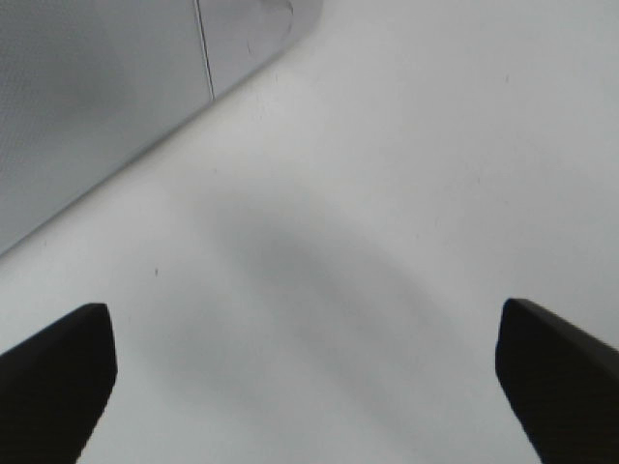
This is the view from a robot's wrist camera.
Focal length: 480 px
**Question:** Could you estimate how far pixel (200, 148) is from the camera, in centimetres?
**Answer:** About 33.2 centimetres

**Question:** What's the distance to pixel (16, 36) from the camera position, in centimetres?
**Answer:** About 19.5 centimetres

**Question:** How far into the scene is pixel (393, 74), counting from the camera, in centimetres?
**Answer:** About 37.7 centimetres

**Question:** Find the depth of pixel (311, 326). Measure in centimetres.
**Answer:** About 29.2 centimetres

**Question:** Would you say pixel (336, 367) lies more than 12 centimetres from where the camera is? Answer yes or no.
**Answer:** Yes

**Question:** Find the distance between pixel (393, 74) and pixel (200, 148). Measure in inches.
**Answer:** About 6.4 inches

